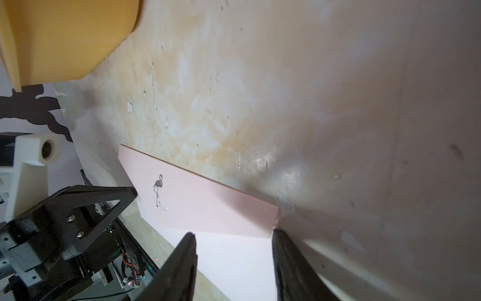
(1) How far forward, along the gripper's axis, is the pale pink envelope at (x=184, y=203) from the tips of the jaws?
(1) 3.9 cm
(2) 5.5 cm
Solution: 2
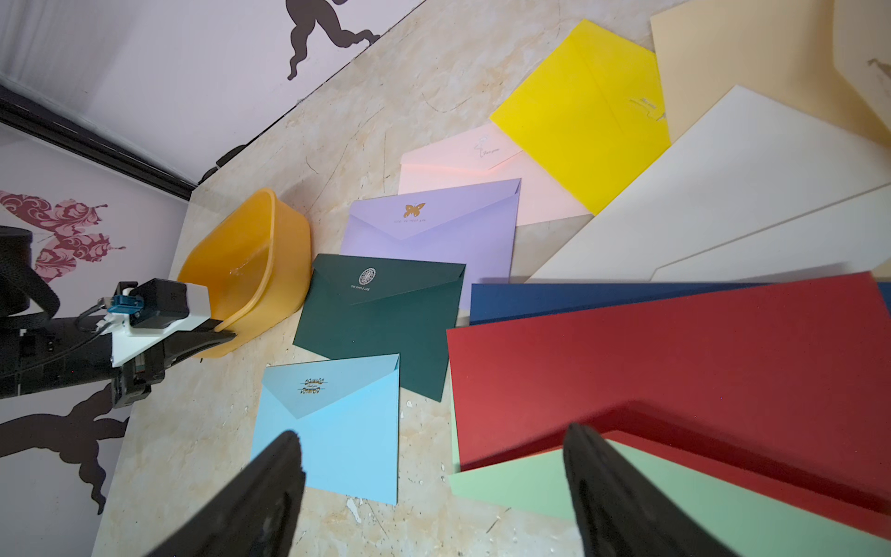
(2) How far forward, along the gripper's axis, is the light blue envelope at (x=332, y=399) from the tips of the jaws?
(1) 146.1 cm
(2) 34.8 cm
(3) 71.3 cm
(4) 17.0 cm
Solution: 4
